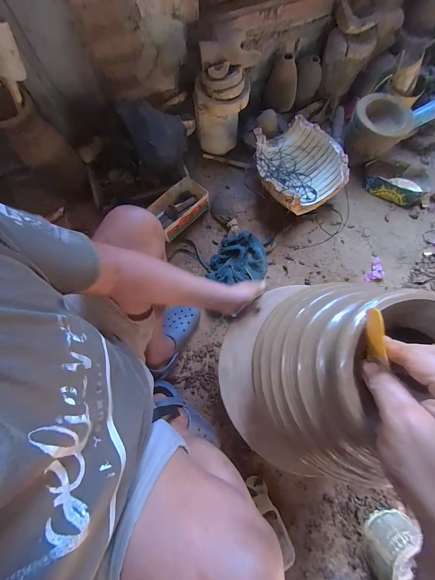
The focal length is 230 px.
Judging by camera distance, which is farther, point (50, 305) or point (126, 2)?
point (126, 2)

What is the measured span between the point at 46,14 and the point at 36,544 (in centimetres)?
106.8

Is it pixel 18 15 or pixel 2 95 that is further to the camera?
pixel 2 95

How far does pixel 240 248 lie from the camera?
2.748ft

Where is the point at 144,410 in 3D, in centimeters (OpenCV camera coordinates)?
(-12.7, 21.0, 39.6)

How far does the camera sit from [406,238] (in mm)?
890

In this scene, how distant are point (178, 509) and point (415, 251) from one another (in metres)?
1.087

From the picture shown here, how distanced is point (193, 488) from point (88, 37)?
1149mm

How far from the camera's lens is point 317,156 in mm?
891

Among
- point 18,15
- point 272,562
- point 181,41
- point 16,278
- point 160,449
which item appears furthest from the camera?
point 181,41

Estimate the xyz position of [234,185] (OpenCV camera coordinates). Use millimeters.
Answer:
(72, -447, 967)

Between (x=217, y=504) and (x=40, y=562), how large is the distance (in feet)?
0.710

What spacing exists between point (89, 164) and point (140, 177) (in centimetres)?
18.9

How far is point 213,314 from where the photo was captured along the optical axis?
80.4 cm

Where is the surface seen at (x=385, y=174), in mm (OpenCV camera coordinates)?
(714, -490, 960)

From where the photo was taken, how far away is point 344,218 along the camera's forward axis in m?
0.921

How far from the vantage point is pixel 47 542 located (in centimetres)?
16.3

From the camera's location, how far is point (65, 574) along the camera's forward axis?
168 millimetres

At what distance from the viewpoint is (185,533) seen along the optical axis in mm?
279

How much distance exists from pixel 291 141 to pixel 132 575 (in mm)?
1222

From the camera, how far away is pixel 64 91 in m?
0.734

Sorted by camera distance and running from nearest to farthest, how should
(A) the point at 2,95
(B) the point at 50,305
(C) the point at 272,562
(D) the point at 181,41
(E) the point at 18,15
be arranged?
(B) the point at 50,305, (C) the point at 272,562, (E) the point at 18,15, (A) the point at 2,95, (D) the point at 181,41

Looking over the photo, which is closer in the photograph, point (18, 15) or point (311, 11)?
point (18, 15)
